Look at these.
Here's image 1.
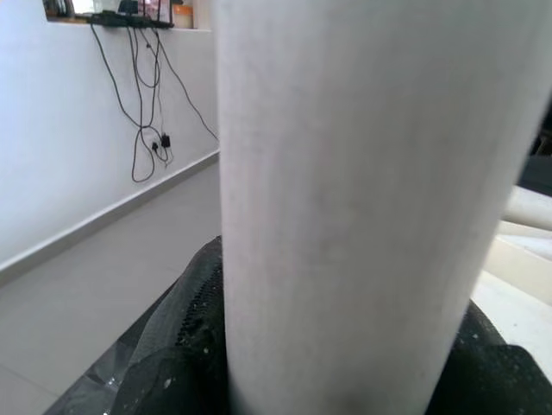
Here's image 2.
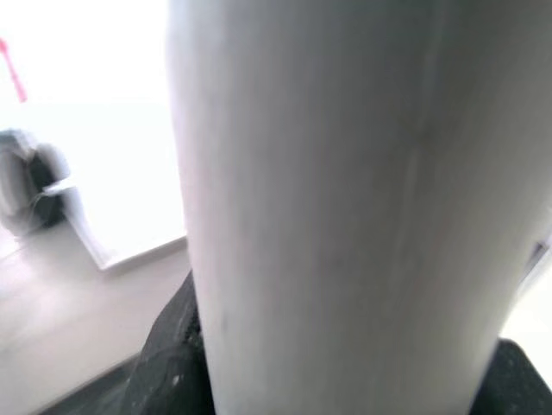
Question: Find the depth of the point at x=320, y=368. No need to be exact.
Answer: About 0.06 m.

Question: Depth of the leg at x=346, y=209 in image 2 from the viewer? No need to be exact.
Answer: About 0.05 m.

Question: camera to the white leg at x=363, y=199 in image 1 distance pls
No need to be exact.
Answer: About 0.05 m.

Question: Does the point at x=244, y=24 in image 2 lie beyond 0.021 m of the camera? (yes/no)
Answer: Yes.

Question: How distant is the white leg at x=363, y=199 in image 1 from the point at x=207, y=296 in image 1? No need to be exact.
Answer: About 0.03 m.

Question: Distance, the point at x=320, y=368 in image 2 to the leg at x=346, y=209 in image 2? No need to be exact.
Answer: About 0.03 m.

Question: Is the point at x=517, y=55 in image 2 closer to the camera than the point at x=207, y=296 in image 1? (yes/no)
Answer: Yes.

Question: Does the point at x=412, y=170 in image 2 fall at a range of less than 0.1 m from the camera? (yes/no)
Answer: Yes.

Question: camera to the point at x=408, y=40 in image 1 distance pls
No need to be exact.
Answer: About 0.04 m.

